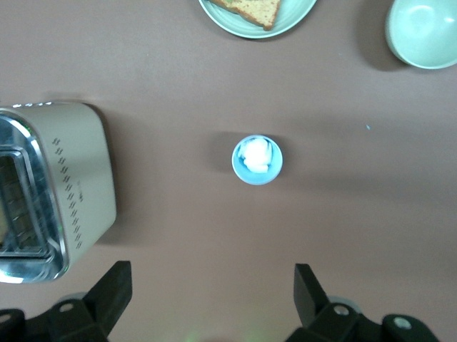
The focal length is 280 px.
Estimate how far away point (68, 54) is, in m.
0.470
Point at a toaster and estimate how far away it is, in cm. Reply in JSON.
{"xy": [58, 206], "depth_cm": 36.6}
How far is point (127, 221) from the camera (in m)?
0.561
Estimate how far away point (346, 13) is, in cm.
42.8
